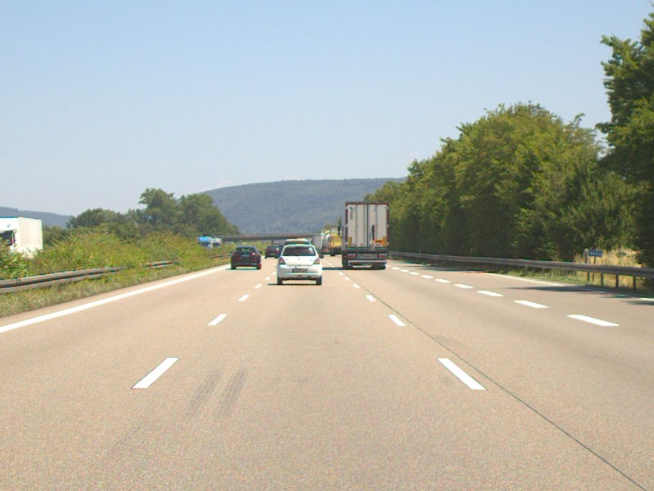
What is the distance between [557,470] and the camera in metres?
14.6

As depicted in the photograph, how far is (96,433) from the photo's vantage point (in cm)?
1731

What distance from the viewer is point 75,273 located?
59.8 m

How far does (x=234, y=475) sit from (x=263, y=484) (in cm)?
65

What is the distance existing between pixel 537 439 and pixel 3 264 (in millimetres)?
33747

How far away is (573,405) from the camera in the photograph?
20.4m

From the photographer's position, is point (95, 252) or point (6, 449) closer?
point (6, 449)

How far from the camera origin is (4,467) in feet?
48.2

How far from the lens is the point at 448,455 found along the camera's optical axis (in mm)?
15704

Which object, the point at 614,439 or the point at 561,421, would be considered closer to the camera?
the point at 614,439

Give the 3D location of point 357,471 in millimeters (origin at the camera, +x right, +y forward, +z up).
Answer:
(201, 14513, -1501)

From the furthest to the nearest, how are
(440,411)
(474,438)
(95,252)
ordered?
(95,252), (440,411), (474,438)

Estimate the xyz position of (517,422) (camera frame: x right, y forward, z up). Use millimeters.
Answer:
(1624, 18539, -1495)

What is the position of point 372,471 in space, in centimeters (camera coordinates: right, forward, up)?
(31, 1449, -150)

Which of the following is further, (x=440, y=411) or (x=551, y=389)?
(x=551, y=389)

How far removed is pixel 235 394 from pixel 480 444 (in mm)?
5604

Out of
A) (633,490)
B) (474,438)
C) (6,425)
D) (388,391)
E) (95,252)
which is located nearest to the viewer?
(633,490)

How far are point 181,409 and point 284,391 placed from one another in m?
2.58

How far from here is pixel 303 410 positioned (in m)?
19.9

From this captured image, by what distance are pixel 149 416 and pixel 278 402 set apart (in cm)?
206

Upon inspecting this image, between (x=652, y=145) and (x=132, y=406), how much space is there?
51624 millimetres

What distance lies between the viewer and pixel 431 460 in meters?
15.4

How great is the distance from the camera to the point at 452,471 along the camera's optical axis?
47.7 ft
